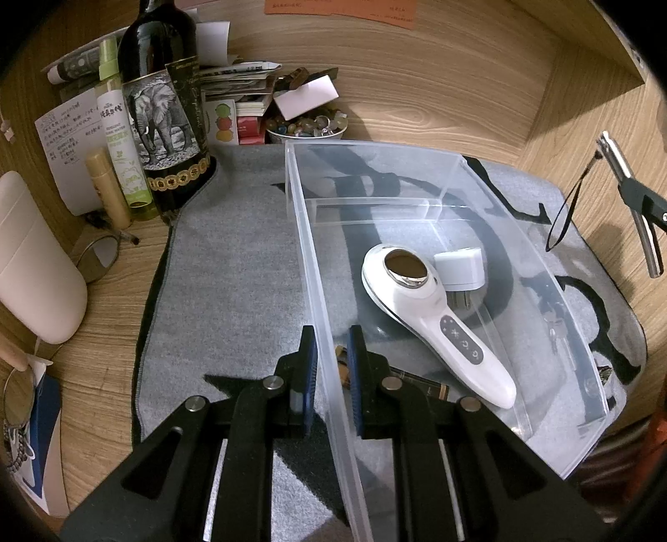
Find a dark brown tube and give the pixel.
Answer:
(421, 382)

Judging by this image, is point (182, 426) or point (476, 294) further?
point (476, 294)

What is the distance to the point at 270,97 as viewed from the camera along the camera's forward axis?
9.56 inches

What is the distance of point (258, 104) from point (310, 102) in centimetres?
6.6

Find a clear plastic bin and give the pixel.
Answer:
(308, 258)

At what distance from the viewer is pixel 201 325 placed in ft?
0.523

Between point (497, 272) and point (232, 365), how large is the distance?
0.677 feet

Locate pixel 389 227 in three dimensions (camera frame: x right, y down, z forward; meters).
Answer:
(0.052, -0.040, 0.237)

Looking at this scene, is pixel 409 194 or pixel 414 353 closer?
pixel 414 353

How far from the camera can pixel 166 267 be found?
0.186 m

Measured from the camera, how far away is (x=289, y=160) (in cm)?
15.7

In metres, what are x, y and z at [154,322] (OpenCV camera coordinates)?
(-0.134, 0.040, 0.156)

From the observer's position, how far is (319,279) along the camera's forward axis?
0.103m

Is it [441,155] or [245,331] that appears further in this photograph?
[441,155]

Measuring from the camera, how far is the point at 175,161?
0.563 ft

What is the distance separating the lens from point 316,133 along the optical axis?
268mm

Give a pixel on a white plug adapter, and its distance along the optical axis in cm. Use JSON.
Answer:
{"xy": [460, 267], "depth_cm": 17.1}

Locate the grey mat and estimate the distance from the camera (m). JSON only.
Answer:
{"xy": [234, 283], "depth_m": 0.184}

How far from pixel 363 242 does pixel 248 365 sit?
0.449ft

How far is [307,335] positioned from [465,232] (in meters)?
0.180

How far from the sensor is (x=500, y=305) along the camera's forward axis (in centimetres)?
17.4

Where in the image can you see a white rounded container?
(33,267)

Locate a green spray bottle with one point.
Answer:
(121, 137)
